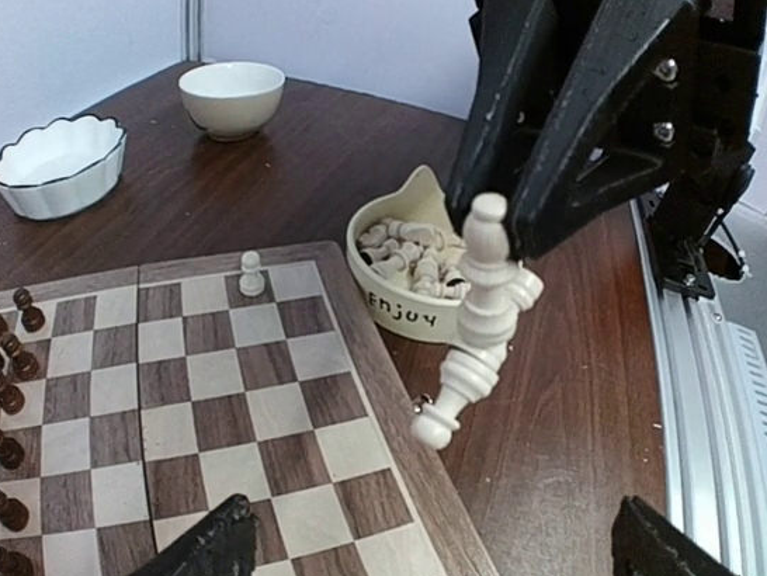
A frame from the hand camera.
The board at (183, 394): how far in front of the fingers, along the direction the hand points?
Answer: 11.2 centimeters
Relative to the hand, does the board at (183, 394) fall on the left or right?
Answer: left
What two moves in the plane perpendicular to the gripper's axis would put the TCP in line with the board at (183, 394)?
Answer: 13.2 centimeters to the left and 5.7 centimeters down
